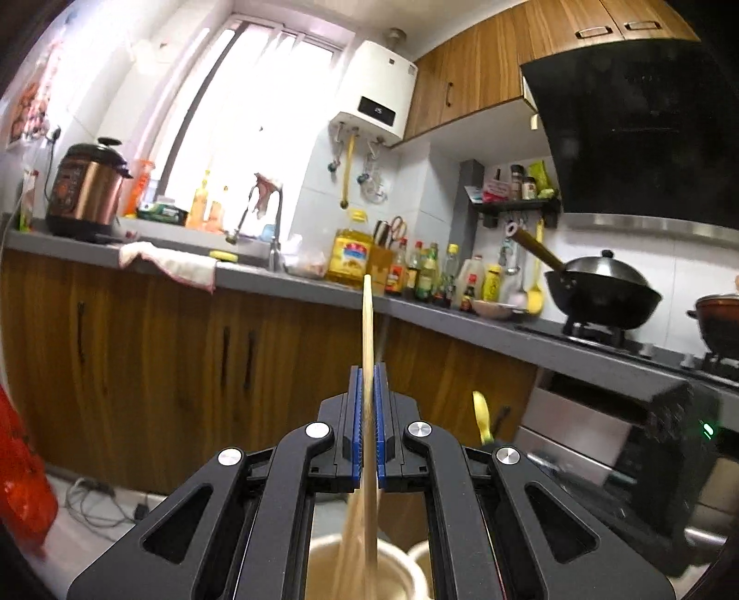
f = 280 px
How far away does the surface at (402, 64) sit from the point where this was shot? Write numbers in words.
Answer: One hundred twelve centimetres
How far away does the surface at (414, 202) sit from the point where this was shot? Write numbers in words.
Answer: One hundred twenty-three centimetres
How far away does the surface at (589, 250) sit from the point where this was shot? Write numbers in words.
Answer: Seventy-eight centimetres
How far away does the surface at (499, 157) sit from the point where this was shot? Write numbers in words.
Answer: One hundred seven centimetres
